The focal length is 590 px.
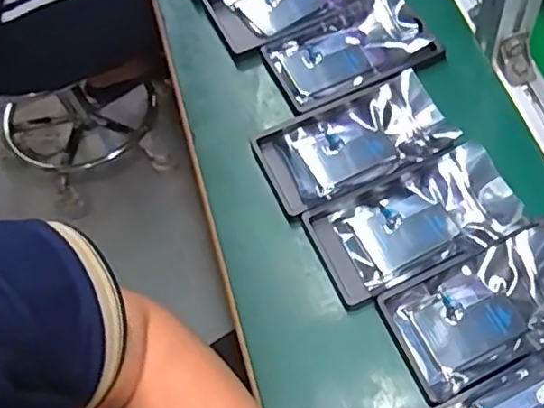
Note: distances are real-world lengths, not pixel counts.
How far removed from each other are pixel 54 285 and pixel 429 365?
0.258 metres

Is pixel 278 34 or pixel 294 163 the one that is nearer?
pixel 294 163

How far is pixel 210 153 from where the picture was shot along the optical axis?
552mm

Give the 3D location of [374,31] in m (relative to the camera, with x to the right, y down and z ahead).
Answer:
(0.104, -0.174, 0.593)

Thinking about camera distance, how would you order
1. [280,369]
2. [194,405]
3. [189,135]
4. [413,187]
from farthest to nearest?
[189,135] > [413,187] > [280,369] > [194,405]

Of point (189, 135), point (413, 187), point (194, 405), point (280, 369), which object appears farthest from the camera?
point (189, 135)

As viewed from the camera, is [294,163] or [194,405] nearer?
[194,405]

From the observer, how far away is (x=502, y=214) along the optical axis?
18.29 inches

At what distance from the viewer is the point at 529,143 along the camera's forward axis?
0.525 metres

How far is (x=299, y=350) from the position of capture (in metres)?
0.447

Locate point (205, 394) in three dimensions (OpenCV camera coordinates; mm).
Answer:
(-41, 122, 394)

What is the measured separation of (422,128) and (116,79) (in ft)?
3.064

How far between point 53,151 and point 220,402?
47.83 inches

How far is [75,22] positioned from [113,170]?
546mm

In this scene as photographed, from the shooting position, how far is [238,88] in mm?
589

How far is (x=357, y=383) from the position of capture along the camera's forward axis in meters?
0.427

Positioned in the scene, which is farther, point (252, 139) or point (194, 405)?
point (252, 139)

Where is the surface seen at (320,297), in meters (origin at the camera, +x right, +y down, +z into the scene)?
(0.039, 0.074, 0.467)

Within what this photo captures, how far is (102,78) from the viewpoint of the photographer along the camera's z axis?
1.297 metres

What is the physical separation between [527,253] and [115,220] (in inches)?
44.07

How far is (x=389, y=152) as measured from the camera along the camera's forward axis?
0.519 metres

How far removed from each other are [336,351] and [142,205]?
104.3 centimetres

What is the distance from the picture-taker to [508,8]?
0.509 metres
